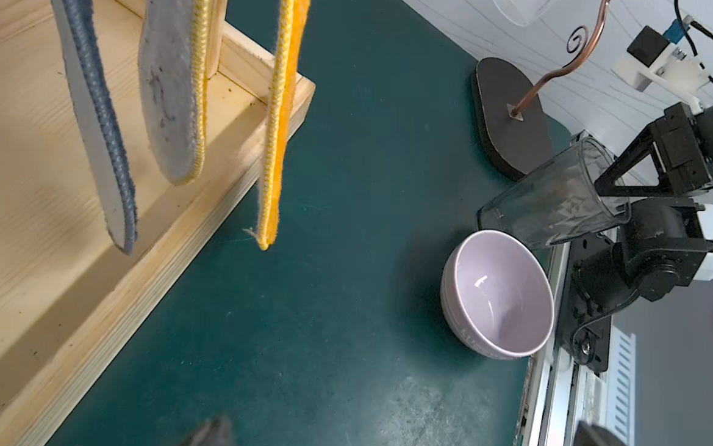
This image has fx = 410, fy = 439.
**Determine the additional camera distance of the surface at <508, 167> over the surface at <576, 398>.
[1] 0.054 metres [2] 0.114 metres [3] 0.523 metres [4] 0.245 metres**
[2]

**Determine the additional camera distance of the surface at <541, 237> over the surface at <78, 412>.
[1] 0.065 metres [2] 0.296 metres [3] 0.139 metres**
[3]

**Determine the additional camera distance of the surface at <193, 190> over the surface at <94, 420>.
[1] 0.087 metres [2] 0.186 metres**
[1]

